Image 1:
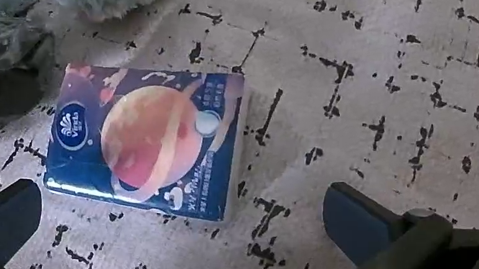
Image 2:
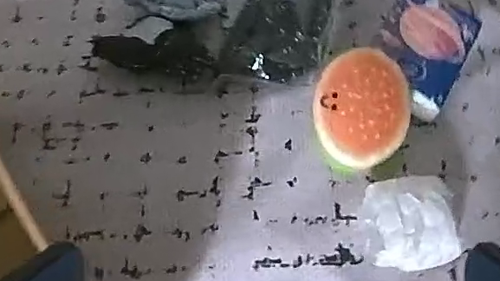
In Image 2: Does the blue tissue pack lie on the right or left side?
right
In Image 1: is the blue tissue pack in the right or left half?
left
